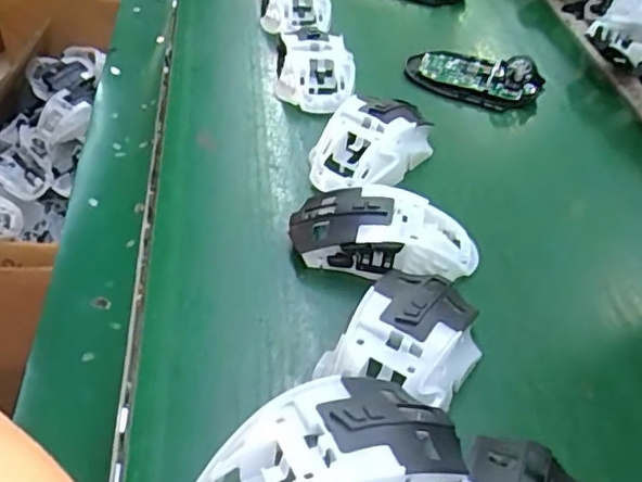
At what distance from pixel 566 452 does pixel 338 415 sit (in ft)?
0.442

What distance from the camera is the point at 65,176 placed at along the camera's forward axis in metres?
0.933

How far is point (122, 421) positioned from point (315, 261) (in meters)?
0.143

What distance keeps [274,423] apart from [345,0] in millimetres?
555

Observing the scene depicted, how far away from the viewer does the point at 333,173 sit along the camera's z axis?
1.433 ft

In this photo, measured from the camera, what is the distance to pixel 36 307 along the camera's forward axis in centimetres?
83.9

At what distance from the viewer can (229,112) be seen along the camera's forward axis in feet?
1.659

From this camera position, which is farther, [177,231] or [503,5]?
[503,5]

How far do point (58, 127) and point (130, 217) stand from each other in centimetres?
57.3

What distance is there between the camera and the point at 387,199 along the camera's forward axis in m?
0.388

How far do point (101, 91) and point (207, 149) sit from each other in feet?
0.369

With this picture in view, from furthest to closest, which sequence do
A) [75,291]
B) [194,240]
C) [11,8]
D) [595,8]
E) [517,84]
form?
[11,8] → [595,8] → [517,84] → [194,240] → [75,291]

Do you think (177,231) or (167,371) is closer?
(167,371)

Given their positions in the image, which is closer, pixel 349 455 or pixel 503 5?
pixel 349 455

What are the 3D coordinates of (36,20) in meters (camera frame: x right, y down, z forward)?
(-0.456, -0.353, 1.013)

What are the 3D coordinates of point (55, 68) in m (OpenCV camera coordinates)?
(-0.412, -0.267, 0.982)

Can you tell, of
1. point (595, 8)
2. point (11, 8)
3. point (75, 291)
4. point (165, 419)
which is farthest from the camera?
point (11, 8)

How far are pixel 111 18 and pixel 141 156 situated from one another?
62.6 centimetres

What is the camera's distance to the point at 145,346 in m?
0.350

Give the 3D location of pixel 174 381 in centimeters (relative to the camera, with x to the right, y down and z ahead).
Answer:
(-7.7, 7.3, 33.0)

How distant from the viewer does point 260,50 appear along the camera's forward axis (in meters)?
0.578

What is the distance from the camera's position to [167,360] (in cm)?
34.0

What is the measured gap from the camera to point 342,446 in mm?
245
